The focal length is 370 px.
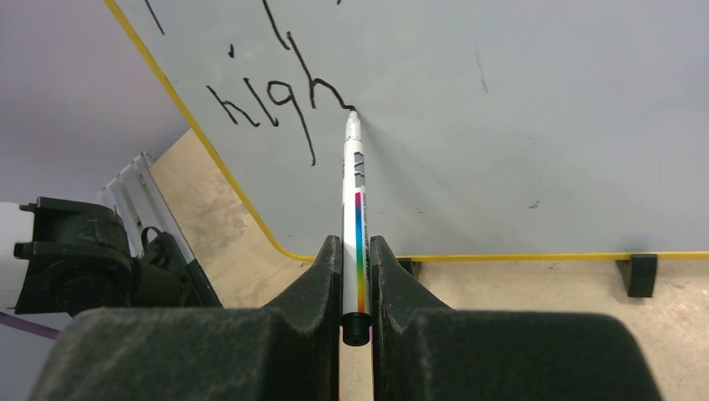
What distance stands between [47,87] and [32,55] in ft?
0.128

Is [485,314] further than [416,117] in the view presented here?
No

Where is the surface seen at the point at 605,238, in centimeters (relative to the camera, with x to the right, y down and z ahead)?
(15.3, 2.3, 21.8)

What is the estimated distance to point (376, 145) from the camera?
0.740 ft

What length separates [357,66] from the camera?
0.644ft

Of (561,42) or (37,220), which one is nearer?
(561,42)

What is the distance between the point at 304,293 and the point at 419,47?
0.142 metres

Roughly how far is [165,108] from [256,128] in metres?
0.407

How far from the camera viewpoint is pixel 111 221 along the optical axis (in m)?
0.317

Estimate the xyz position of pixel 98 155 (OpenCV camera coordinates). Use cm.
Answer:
(-38.5, -6.8, 55.3)

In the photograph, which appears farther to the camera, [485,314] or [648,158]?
[648,158]

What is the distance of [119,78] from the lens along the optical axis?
0.510 metres

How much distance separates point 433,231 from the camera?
0.851 feet

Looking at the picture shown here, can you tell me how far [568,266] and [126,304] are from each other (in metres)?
0.348

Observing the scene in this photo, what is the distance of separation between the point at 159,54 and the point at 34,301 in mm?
204

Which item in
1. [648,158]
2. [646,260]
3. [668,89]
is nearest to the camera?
[668,89]

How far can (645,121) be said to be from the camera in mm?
169

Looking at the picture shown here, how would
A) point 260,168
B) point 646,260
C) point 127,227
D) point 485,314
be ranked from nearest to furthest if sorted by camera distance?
point 485,314
point 646,260
point 260,168
point 127,227

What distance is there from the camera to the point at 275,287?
1.161 feet

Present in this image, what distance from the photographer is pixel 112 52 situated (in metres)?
0.489

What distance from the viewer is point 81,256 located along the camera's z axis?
0.891 feet

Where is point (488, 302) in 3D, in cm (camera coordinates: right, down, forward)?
(9.8, 7.5, 26.3)

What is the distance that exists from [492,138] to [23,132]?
58.4 cm
